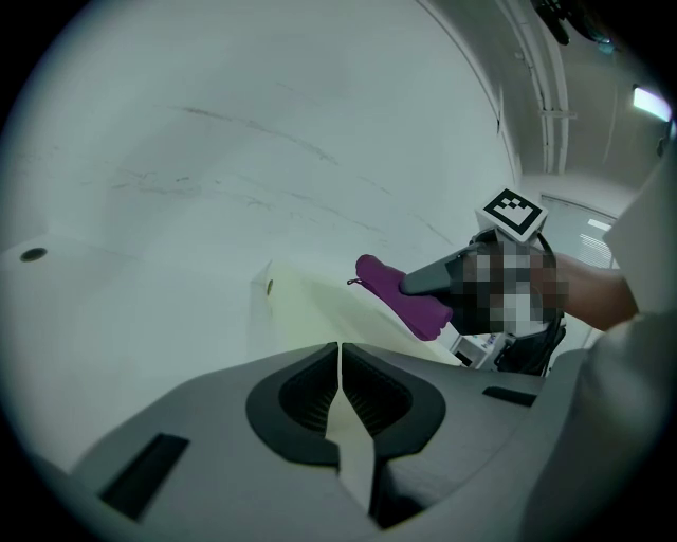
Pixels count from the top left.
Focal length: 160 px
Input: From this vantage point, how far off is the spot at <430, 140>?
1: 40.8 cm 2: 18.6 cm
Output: 1
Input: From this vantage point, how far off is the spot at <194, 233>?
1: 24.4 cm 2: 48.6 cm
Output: 1
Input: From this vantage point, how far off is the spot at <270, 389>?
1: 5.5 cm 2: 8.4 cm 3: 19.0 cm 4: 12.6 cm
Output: 1
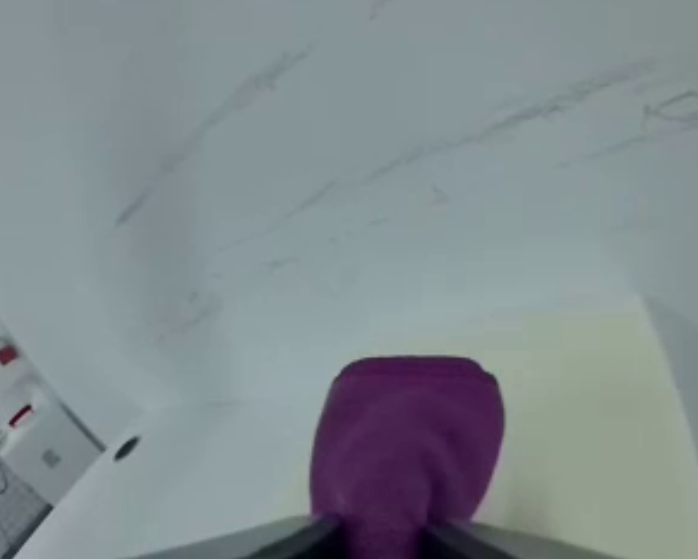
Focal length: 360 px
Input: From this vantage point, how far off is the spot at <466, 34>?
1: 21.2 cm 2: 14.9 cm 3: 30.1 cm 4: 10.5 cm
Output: 1
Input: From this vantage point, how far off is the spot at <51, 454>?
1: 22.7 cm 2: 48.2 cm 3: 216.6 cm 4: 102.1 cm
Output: 4
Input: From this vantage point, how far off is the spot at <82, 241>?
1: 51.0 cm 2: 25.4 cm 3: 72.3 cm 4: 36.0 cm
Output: 1
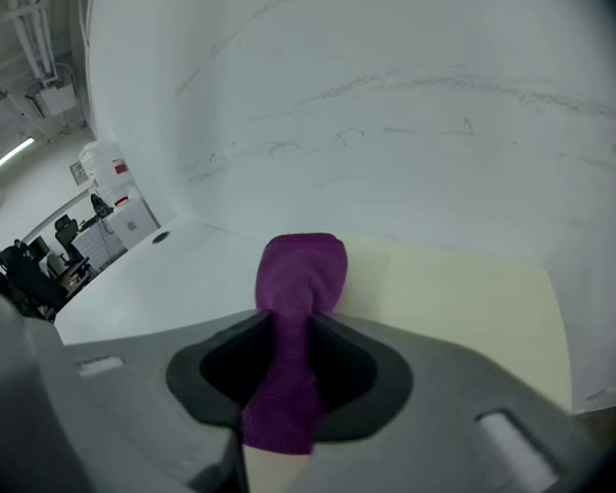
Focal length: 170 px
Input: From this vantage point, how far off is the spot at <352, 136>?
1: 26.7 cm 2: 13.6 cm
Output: 2
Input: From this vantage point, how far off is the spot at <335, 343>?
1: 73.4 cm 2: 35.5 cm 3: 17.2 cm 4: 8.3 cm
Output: 4
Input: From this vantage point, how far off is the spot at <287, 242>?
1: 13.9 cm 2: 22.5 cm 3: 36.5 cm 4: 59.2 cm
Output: 1
